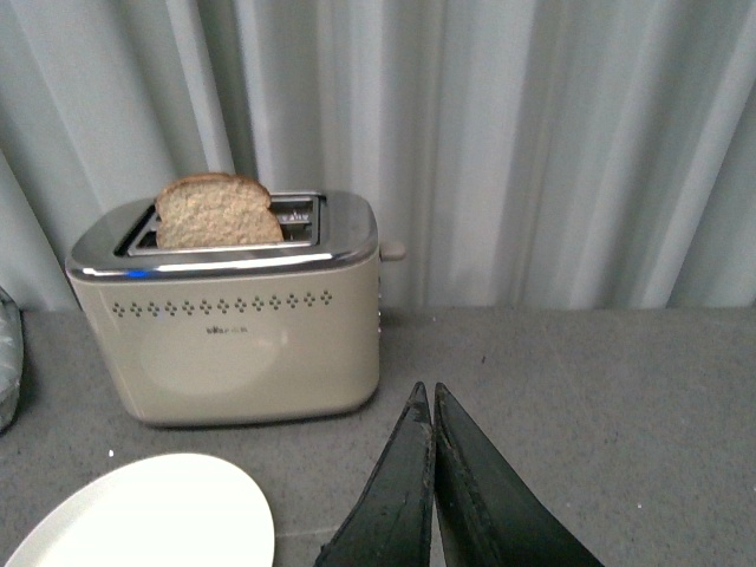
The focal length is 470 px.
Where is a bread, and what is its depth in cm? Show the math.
Position in the image: (206, 209)
Edge pixels: (159, 212), (269, 206)
Size in the image = √((269 − 159)² + (212 − 206)²) = 110 px
Physical size ≈ 8.8 cm
Depth = focal length × physical size / size in the image = 470 × 8.8 / 110 = 37.6 cm
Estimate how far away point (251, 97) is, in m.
0.503
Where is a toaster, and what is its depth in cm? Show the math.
Position in the image: (229, 333)
Edge pixels: (86, 316), (377, 303)
Size in the image = √((377 − 86)² + (316 − 303)²) = 291 px
Physical size ≈ 23.2 cm
Depth = focal length × physical size / size in the image = 470 × 23.2 / 291 = 37.5 cm
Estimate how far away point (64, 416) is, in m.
0.460
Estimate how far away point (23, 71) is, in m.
0.484
